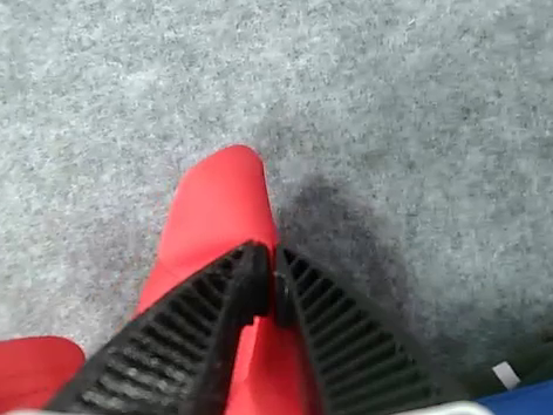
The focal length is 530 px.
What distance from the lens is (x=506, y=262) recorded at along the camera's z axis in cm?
16.0

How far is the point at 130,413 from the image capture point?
0.272 ft

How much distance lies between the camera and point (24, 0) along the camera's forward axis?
0.207 metres

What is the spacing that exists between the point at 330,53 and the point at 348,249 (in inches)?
2.58

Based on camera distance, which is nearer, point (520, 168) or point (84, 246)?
point (520, 168)

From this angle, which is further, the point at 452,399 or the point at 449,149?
the point at 449,149

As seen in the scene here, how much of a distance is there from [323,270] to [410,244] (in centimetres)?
5.7

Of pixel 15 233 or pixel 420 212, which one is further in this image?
pixel 15 233

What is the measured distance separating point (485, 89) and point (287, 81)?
0.211ft

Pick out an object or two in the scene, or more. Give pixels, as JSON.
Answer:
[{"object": "red shirt", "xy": [219, 201]}]

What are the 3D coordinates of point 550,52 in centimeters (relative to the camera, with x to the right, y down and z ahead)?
(8.5, -4.8, 16.0)

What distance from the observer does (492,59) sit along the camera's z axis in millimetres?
164

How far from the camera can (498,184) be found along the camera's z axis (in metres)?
0.162

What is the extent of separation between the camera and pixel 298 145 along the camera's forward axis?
177 mm

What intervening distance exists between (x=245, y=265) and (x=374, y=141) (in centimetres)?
7.1

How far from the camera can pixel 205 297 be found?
0.373ft

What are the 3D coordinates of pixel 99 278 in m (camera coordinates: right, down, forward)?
(-0.062, 0.025, 0.192)

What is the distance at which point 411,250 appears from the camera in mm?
167
